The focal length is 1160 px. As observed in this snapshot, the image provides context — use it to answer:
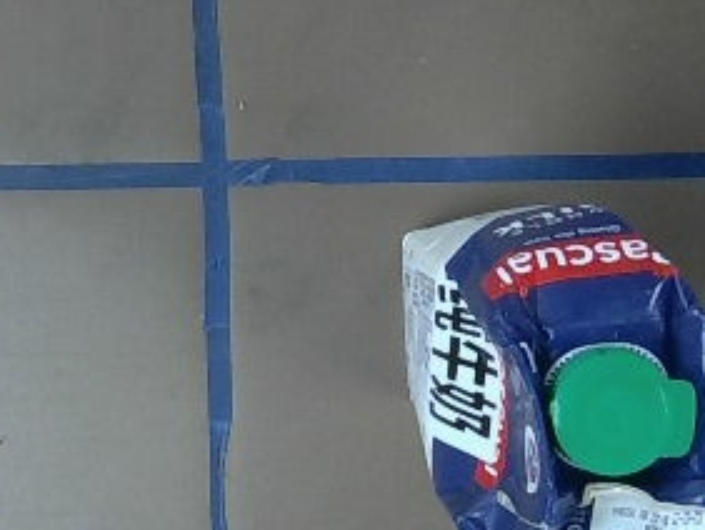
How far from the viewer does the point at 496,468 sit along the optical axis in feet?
1.07

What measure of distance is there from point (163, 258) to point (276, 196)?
5.2 centimetres

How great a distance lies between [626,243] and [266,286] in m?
0.20

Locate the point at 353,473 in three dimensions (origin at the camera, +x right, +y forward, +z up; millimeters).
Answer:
(1, 480, -88)

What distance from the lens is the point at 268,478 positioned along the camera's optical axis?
48.0cm

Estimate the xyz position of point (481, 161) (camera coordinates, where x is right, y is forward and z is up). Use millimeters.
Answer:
(51, 460, 41)

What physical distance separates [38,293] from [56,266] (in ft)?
0.04

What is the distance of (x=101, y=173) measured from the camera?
46.1 cm

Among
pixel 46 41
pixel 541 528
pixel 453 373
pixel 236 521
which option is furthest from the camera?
pixel 236 521

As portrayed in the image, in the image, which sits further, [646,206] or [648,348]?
[646,206]

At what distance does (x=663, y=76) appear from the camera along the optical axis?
45.5 centimetres

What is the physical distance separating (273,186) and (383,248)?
51 mm

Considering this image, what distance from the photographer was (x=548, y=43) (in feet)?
1.49

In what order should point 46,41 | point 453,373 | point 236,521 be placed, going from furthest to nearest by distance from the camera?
point 236,521 → point 46,41 → point 453,373

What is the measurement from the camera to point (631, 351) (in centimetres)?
28.4

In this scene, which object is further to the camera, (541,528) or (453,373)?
(453,373)

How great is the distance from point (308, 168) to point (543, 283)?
181 mm

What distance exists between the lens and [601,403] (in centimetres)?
28.2

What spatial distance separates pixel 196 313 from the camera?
470 mm

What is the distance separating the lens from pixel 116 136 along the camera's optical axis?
18.05 inches

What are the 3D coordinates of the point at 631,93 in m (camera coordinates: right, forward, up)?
(0.109, 0.456, 0.067)

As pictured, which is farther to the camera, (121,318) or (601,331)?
(121,318)

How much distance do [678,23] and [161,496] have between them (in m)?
0.28
